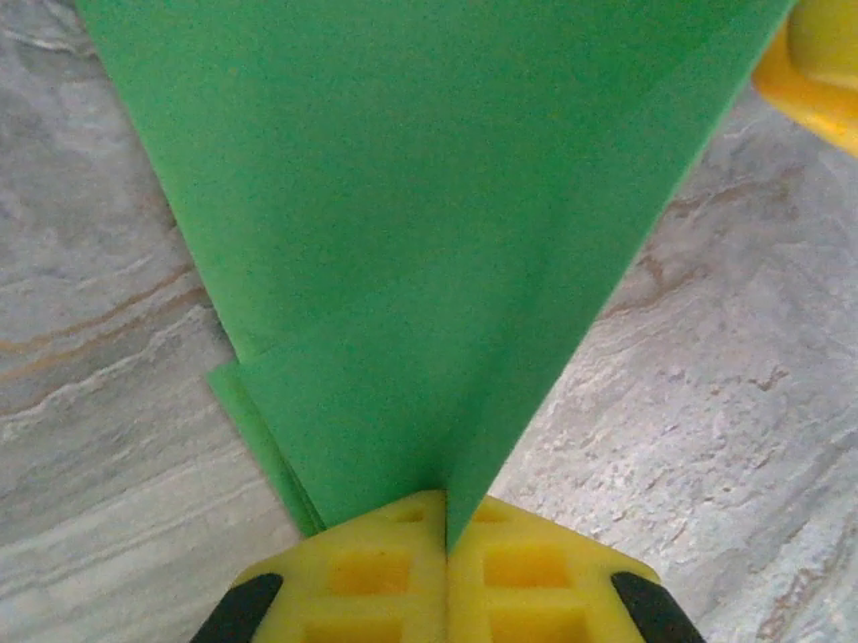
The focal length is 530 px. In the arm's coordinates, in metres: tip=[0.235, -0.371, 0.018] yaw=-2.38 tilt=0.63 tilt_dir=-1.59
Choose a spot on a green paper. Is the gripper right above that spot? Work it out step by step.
Green paper: pixel (416, 188)
Where the gripper would land: (436, 515)
Gap right in the picture ~ -0.006 m
Gap up in the picture ~ 0.058 m
Picture right, in the arm's axes = (cos(yaw), sin(yaw)) = (cos(-2.38), sin(-2.38)) = (-0.724, -0.690)
Picture up, in the arm's axes = (-sin(yaw), cos(yaw)) = (0.690, -0.724)
Move = gap right * picture right + gap up * picture up = -0.006 * (-0.724, -0.690) + 0.058 * (0.690, -0.724) = (0.044, -0.038) m
Target = tip + move = (0.235, -0.371) + (0.044, -0.038) = (0.279, -0.409) m
Distance to move = sqrt(0.044**2 + (-0.038)**2) = 0.058 m
Lined up (within 0.02 m)? 0.058 >= 0.02, so no
